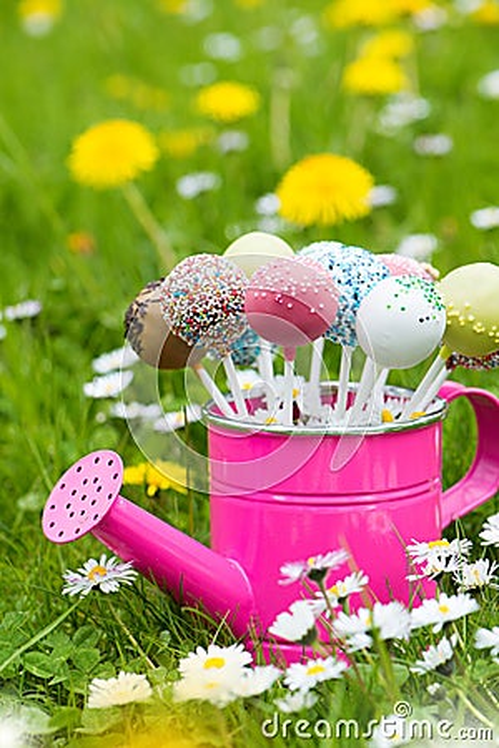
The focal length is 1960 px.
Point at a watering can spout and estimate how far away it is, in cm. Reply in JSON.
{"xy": [145, 541], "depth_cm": 83.6}
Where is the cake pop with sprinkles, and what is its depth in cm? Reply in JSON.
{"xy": [208, 310], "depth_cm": 81.4}
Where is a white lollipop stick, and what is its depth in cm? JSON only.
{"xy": [288, 386], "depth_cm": 83.0}
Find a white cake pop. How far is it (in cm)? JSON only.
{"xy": [401, 321], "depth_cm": 79.8}
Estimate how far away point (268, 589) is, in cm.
84.0
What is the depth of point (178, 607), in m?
0.86
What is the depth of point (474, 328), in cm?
81.7
